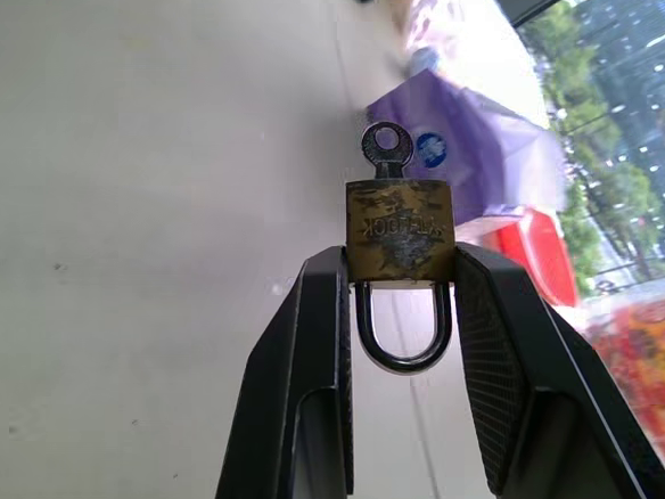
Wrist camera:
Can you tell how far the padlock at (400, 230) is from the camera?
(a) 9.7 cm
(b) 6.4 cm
(a)
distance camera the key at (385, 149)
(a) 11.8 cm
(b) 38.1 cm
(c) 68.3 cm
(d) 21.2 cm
(a)
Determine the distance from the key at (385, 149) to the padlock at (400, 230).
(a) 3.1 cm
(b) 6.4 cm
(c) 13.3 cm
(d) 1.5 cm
(a)
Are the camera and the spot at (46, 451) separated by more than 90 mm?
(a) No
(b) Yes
(b)
